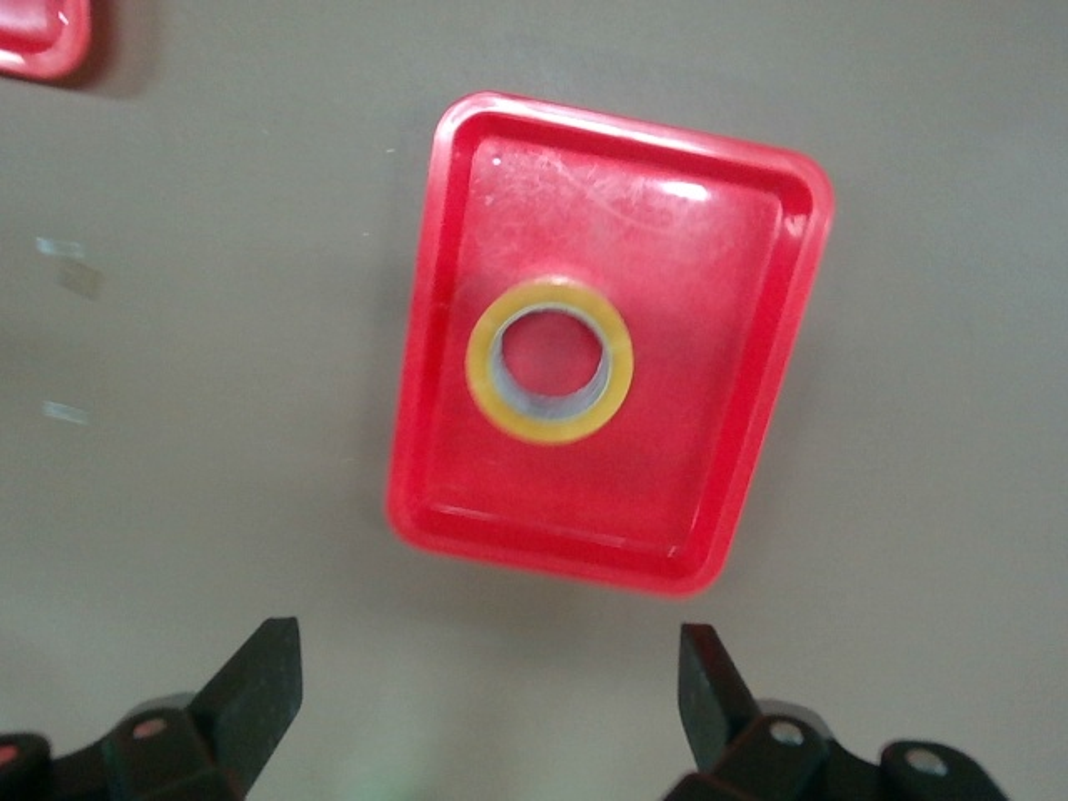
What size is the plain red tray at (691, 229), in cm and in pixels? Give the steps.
Actual size ~ 33.2 cm
Edge pixels: (556, 573), (643, 122)
Size in pixels = sqrt((643 - 556)**2 + (573 - 122)**2) = 459 px
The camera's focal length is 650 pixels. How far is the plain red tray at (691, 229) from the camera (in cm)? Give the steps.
Depth = focal length * actual size / size in pixels = 650 * 33.2 / 459 = 47.0 cm
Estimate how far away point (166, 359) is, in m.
0.499
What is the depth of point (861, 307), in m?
0.465
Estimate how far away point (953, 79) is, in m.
0.419
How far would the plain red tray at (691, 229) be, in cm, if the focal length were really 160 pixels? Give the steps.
Depth = focal length * actual size / size in pixels = 160 * 33.2 / 459 = 11.6 cm
